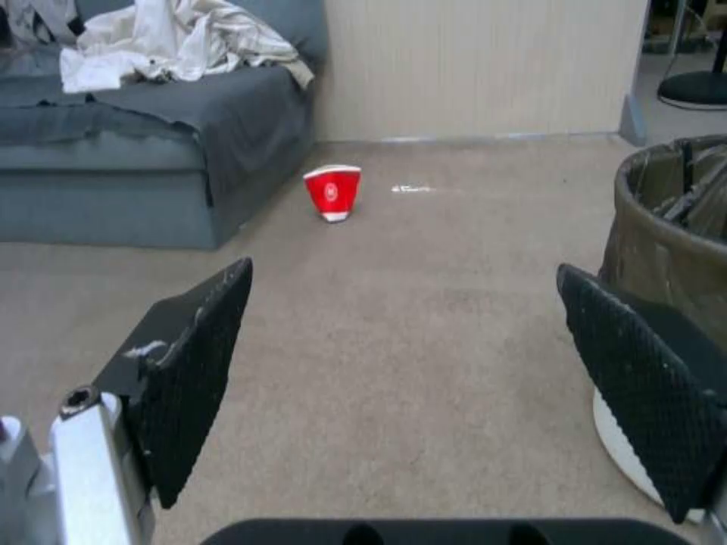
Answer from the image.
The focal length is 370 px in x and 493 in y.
- nearer item, the spot at pixel (x=329, y=373) vs the spot at pixel (x=346, y=112): the spot at pixel (x=329, y=373)
- nearer item, the spot at pixel (x=47, y=269) vs the spot at pixel (x=301, y=496): the spot at pixel (x=301, y=496)
- nearer item, the spot at pixel (x=74, y=372) vs the spot at pixel (x=372, y=222): the spot at pixel (x=74, y=372)
